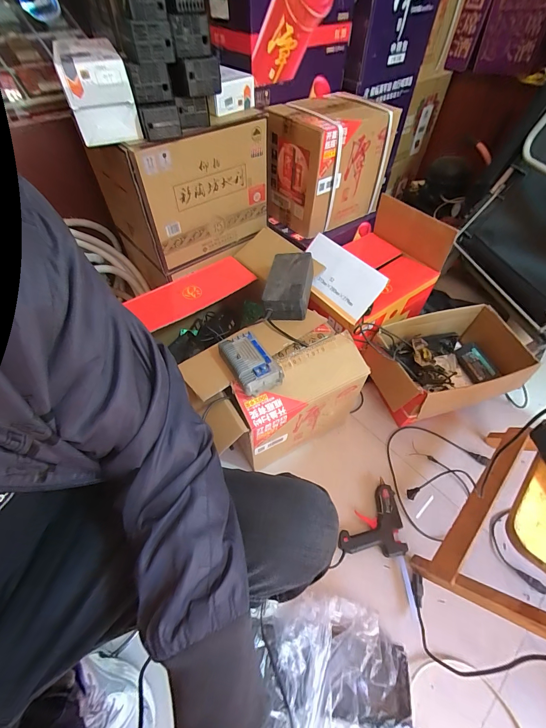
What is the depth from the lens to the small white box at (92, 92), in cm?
65.0
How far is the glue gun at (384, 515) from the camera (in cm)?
81.5
